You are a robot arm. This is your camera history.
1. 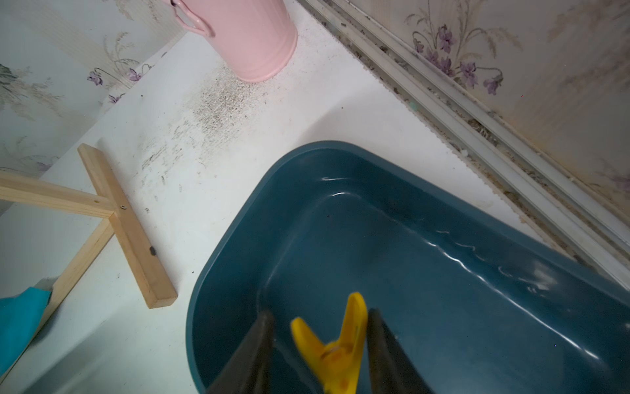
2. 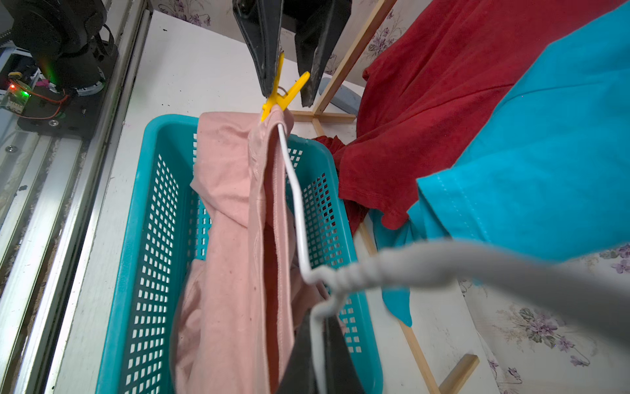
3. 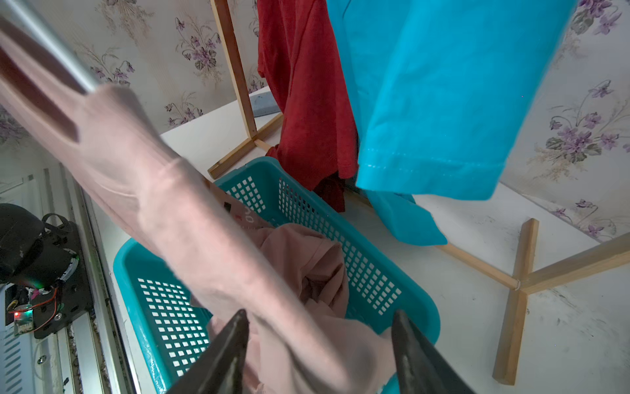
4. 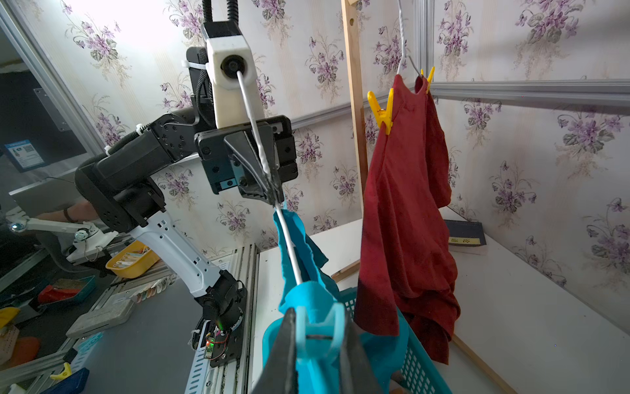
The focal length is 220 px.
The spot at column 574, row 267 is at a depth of 48 centimeters.
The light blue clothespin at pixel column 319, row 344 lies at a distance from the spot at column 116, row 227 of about 51 centimeters.
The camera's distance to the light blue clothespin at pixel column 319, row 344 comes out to 7 centimeters.
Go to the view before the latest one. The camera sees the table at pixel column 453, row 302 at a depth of 35 centimeters.
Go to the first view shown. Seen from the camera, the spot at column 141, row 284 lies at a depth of 22 centimeters.
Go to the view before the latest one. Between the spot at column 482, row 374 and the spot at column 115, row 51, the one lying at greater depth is the spot at column 115, row 51.
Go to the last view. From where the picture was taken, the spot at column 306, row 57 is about 67 centimeters away.
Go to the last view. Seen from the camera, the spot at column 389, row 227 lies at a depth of 29 centimeters.
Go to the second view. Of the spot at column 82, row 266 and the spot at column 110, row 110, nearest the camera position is the spot at column 82, row 266.
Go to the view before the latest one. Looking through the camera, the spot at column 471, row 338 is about 32 centimeters away.
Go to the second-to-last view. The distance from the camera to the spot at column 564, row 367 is 30 centimeters.
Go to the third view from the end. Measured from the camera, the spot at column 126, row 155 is 33 centimeters away.
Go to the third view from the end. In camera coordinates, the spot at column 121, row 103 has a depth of 36 centimeters.
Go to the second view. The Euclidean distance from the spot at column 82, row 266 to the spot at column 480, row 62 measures 49 centimeters.
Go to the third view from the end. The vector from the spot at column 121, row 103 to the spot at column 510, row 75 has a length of 52 centimeters.
